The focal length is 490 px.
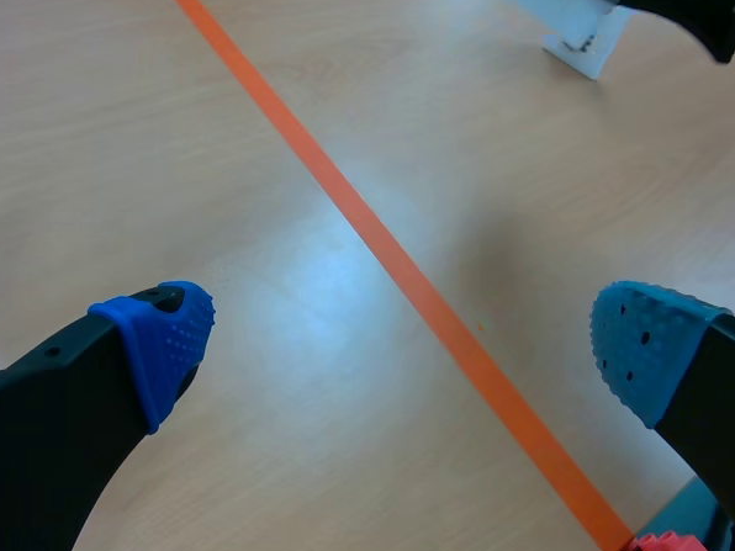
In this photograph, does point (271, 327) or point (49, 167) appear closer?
point (271, 327)

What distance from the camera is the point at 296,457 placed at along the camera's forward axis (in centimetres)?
24.4

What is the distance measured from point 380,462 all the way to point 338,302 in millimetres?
94

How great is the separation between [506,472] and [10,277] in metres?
0.30

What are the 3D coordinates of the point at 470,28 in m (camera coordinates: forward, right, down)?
(0.448, 0.095, -0.228)

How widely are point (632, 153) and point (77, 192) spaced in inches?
16.08

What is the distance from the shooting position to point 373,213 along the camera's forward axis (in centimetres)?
32.7

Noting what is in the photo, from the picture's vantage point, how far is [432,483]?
9.64 inches

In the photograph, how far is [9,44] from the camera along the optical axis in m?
0.37

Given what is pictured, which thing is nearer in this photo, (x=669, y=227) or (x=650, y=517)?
(x=650, y=517)

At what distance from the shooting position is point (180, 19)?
0.41 metres

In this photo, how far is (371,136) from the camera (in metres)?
0.36

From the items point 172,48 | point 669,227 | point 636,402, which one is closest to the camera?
point 636,402

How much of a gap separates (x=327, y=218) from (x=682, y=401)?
25.6cm

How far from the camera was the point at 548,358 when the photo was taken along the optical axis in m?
0.29

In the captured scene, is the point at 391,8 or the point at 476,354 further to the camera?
the point at 391,8

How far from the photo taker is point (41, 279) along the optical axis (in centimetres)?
27.6

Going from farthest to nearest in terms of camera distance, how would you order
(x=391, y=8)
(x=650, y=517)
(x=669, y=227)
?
1. (x=391, y=8)
2. (x=669, y=227)
3. (x=650, y=517)

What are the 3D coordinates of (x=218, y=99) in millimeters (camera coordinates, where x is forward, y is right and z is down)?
(365, -112, -133)

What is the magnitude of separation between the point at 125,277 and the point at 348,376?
5.63 inches

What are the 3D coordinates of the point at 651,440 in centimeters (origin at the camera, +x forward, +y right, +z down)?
(26.9, 15.9, 9.3)

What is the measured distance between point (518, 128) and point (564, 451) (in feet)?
0.81

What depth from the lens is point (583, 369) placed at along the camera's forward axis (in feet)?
0.94
